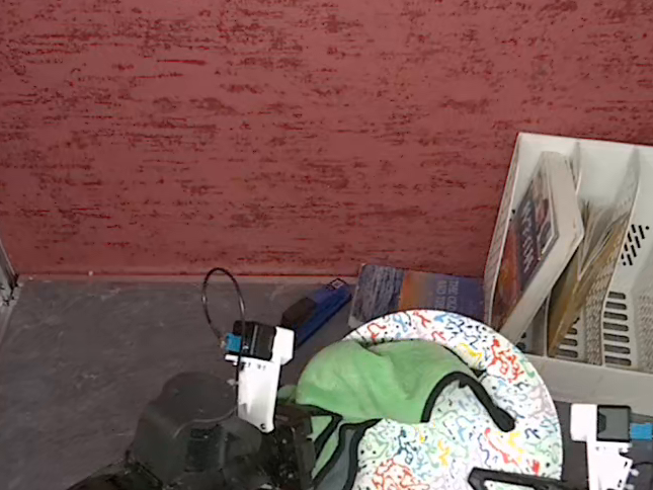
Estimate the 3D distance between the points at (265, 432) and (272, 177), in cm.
59.3
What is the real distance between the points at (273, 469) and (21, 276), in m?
0.82
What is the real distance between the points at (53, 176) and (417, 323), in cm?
69.2
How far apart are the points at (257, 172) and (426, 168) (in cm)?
25.4
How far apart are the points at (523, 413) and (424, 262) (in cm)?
62.9
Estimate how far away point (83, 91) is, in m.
1.00
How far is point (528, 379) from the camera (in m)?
0.65
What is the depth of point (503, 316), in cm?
109.1
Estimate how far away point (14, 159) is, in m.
1.09
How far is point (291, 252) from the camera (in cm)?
123.0
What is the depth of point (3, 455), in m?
1.03
